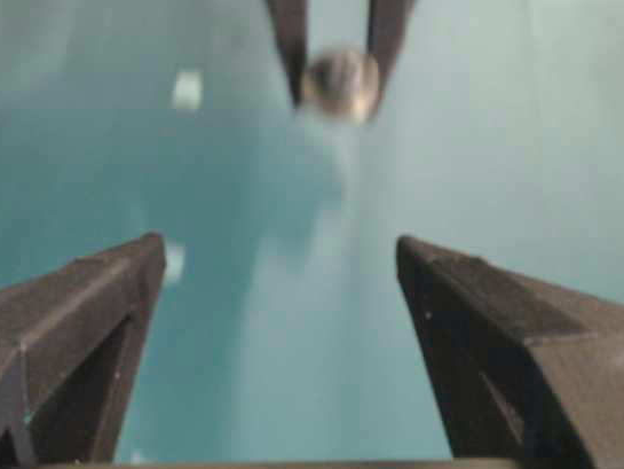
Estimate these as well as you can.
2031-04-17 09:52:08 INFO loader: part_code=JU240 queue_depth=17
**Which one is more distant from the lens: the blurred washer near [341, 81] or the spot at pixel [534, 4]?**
The spot at pixel [534, 4].

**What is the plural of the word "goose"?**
Geese

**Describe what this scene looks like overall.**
Two dark, blocky jaws come in from the left and right over a smooth blue-green surface. Near the top, a small, blurry, roundish object with a metallic look sits between two dark upright shapes. A few small pale spots are visible toward the left.

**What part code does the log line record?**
JU240

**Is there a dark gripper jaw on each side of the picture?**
Yes, there is a dark jaw on both the left and the right.

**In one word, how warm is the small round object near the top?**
Unknown

